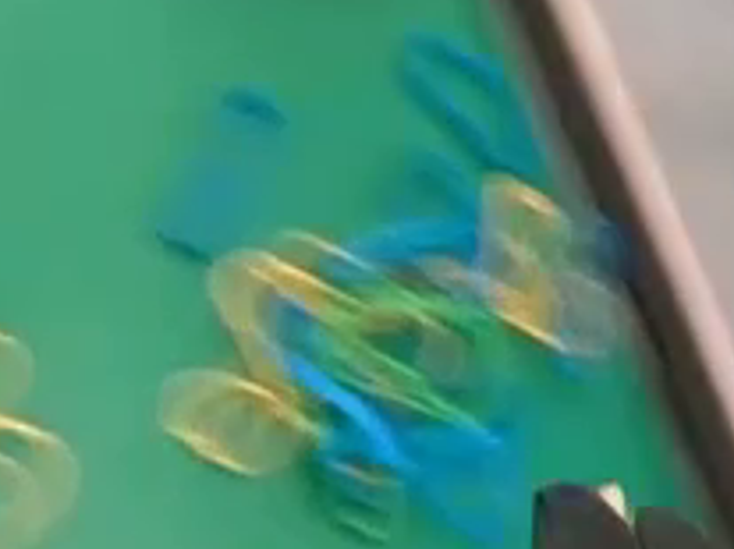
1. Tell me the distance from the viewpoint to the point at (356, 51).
50.2 centimetres
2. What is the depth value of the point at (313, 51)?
49.4 centimetres
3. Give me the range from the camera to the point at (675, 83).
189.4 centimetres
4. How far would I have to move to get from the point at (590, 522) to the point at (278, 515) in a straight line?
30.5 centimetres
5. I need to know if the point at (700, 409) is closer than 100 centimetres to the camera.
yes
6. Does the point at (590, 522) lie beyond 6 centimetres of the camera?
yes
